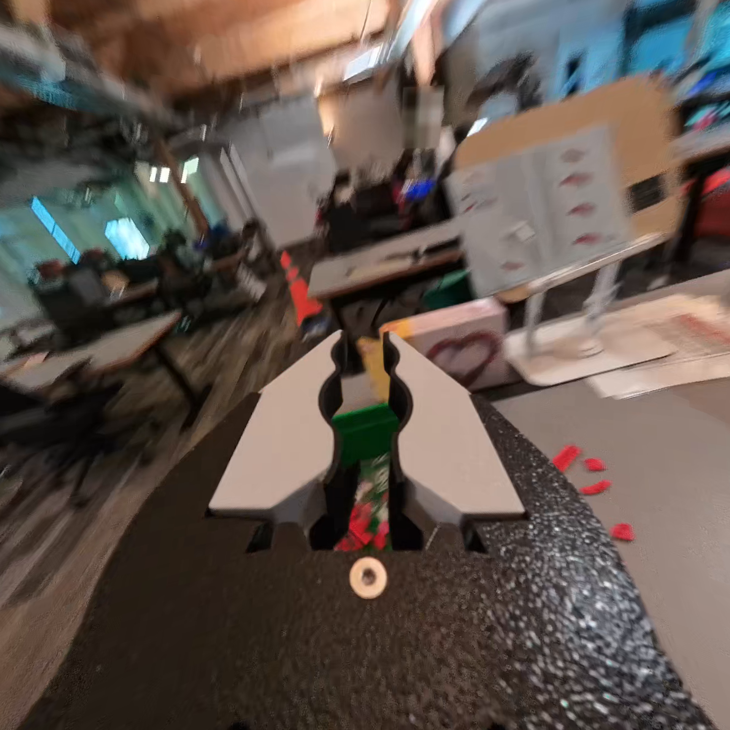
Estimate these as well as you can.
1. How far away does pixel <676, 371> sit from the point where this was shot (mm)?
454 mm, roughly.
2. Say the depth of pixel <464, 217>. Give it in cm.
I'd estimate 41.8 cm.
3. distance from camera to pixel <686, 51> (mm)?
I'd say 4799 mm.
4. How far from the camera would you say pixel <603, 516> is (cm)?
32.7 cm, roughly.
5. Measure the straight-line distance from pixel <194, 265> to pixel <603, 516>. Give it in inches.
I'd say 169.8 in.
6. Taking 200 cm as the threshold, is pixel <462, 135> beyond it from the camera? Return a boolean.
true
